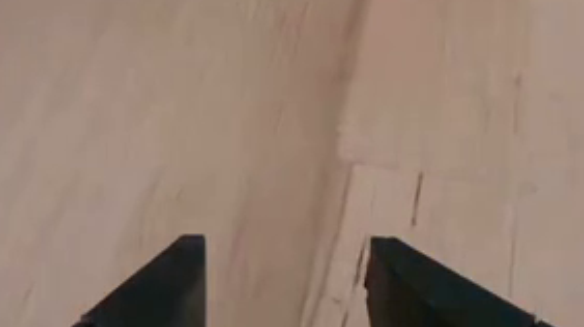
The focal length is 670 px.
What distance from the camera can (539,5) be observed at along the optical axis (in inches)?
7.57

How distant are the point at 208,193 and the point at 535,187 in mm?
77

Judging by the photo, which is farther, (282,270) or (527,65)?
(527,65)

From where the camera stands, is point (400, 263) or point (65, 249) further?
point (65, 249)

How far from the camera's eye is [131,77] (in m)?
0.184

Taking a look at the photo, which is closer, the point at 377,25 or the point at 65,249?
the point at 65,249

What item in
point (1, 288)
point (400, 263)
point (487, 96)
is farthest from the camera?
point (487, 96)

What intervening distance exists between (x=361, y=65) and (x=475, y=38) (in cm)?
3.2

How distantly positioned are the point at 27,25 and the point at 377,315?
14.6cm

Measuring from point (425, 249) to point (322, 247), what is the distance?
0.023 meters

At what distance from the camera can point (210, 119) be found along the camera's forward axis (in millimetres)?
176

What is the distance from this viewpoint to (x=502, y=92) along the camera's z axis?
177 millimetres

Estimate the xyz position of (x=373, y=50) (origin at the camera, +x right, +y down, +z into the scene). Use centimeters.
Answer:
(2.2, -3.1, 18.6)

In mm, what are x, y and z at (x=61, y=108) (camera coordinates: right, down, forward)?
(-63, -15, 179)

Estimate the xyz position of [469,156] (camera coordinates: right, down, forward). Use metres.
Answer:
(0.042, -0.002, 0.168)

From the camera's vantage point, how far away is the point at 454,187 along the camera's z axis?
0.164m

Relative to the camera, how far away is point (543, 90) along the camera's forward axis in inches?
6.99

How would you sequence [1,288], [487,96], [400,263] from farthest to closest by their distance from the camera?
[487,96] > [1,288] > [400,263]

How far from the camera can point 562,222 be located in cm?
15.9

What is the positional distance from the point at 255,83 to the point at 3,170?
0.070 meters

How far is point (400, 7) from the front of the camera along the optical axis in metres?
0.194

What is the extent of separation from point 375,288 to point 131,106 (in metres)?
0.100

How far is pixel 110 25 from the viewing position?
0.194 metres
